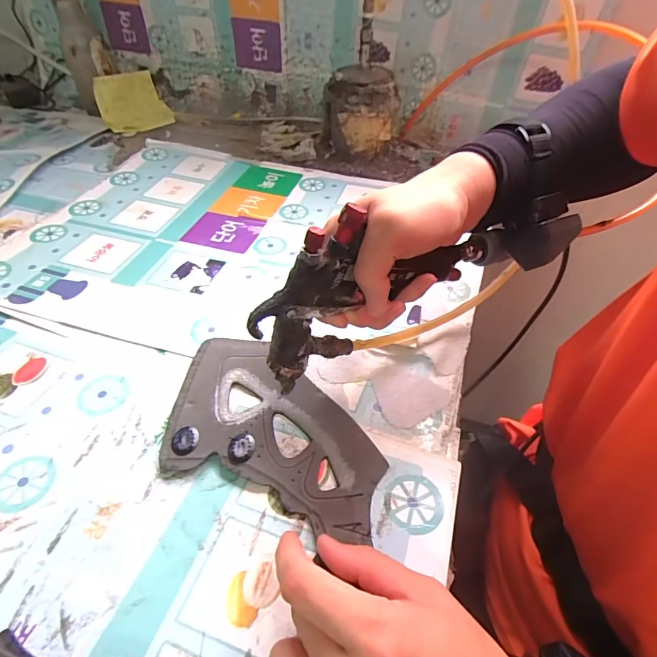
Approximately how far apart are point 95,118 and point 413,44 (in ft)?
1.871

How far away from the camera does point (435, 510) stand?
0.283 meters

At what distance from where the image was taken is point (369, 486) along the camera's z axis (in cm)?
28.9

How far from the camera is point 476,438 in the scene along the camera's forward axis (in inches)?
20.12

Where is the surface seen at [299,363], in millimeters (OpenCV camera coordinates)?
(-21, 26, 304)

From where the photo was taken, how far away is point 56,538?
0.264 m

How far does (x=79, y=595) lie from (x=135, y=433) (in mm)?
108

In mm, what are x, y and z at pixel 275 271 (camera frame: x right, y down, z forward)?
(-59, -64, 463)

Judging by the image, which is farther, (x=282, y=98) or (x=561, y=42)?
(x=282, y=98)

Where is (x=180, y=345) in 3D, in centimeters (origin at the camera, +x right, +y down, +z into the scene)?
(-13.8, 1.6, 38.4)

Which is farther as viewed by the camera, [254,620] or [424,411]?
[424,411]

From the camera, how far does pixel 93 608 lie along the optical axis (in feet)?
0.782

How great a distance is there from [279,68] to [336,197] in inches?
11.87

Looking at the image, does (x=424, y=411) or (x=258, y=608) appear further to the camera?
(x=424, y=411)

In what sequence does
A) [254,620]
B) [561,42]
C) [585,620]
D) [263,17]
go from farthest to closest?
[263,17] > [561,42] > [585,620] > [254,620]

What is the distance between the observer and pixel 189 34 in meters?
0.711

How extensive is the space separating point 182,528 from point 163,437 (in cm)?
7.4

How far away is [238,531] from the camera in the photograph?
27.0 centimetres

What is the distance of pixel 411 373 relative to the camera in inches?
14.39

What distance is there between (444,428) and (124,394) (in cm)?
26.6

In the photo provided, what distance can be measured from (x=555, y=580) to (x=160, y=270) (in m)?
0.484

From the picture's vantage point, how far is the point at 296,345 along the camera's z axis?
0.970ft

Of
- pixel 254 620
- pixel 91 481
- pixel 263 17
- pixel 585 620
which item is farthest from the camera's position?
pixel 263 17
